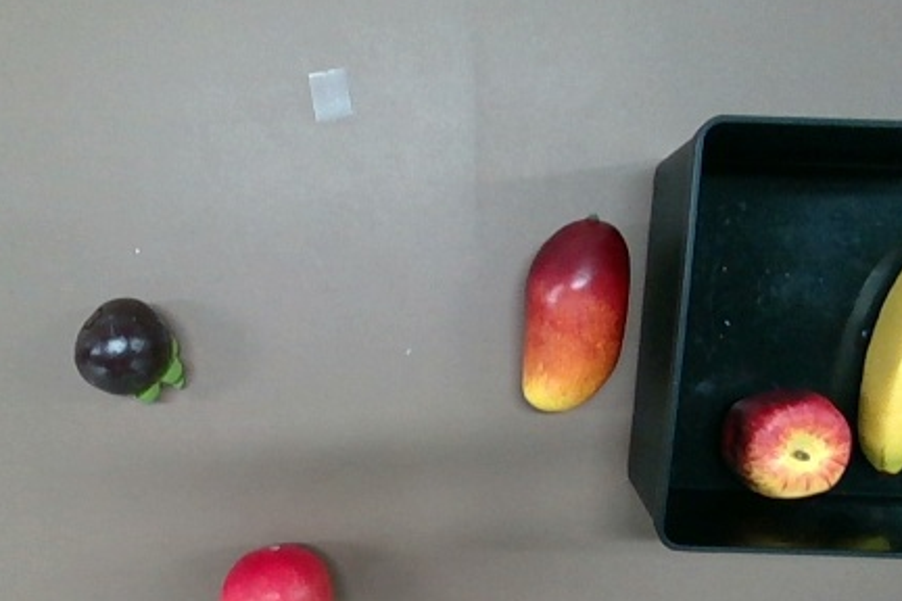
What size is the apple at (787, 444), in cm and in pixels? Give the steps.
Actual size ≈ 6.8 cm
Edge pixels: (787, 389), (787, 497)
Size in the image = 497 − 389 = 108 px
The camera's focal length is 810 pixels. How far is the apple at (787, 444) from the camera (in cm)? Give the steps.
Distance = focal length × actual size / size in the image = 810 × 6.8 / 108 = 51.0 cm
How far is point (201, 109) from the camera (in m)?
0.523
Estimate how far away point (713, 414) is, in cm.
55.3
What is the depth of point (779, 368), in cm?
54.7
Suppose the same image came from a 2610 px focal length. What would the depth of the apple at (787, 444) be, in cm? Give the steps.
Distance = focal length × actual size / size in the image = 2610 × 6.8 / 108 = 164.3 cm
